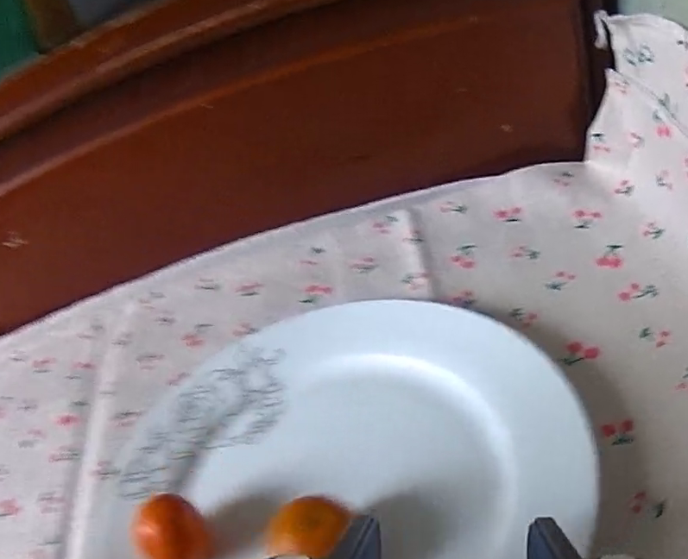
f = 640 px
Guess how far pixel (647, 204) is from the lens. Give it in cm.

32.0

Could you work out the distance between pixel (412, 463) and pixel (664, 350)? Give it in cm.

12.1

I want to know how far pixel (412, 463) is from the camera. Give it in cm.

24.4

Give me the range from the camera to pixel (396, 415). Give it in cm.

26.6

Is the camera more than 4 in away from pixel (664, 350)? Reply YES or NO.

YES.

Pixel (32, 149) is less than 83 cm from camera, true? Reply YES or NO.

YES.

